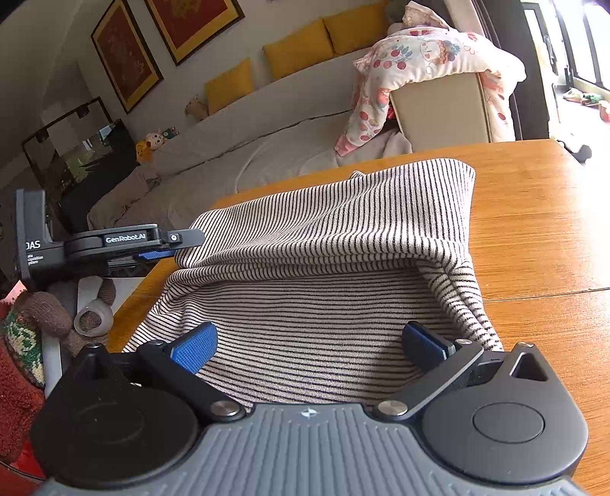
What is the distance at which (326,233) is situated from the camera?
0.198 metres

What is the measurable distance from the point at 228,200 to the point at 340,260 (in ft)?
1.244

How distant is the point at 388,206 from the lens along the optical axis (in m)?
0.193

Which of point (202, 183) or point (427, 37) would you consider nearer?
point (427, 37)

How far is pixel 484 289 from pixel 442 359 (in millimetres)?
96

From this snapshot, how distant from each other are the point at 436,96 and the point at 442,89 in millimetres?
25

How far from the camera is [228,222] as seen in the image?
0.288 metres

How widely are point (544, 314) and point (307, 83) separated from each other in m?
1.497

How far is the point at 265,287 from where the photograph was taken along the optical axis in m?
0.227

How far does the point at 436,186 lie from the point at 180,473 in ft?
0.668

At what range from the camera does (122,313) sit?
333 mm

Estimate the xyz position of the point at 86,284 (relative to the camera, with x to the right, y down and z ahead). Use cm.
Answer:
(-20.0, 2.4, 19.8)

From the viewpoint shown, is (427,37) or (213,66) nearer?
(427,37)

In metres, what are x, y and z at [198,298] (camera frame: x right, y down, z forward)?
(-0.103, 0.038, 0.249)

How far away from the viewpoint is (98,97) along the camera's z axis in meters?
1.999

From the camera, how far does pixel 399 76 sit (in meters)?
0.519

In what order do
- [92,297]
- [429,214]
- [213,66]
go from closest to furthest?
[429,214] → [92,297] → [213,66]

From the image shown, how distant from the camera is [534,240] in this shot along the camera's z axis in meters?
0.162

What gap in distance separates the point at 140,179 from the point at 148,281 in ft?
7.195

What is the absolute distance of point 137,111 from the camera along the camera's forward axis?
2008mm

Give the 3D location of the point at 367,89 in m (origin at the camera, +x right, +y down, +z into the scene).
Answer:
(0.145, -0.412, 0.597)

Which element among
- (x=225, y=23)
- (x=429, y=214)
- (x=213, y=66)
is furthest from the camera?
(x=213, y=66)

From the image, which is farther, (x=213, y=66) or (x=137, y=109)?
(x=137, y=109)
